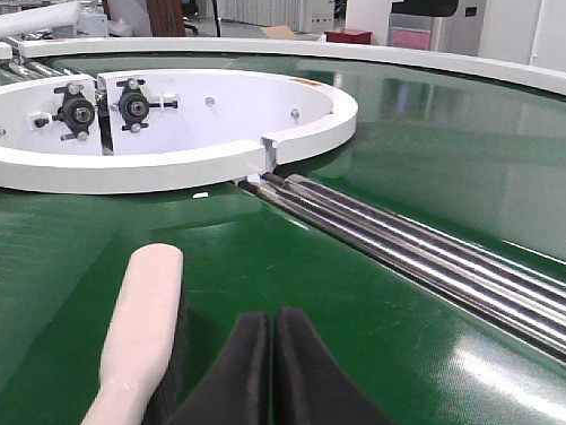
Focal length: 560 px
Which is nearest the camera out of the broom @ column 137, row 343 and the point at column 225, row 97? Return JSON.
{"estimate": "broom @ column 137, row 343"}

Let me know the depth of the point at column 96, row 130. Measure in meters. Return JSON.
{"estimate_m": 1.072}

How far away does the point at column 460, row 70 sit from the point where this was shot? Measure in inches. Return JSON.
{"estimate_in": 54.6}

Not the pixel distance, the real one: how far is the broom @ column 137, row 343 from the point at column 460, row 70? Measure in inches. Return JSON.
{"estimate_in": 50.1}

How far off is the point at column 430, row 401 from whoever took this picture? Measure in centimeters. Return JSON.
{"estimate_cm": 34.5}

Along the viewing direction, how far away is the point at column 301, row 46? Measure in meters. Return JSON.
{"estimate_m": 1.623}

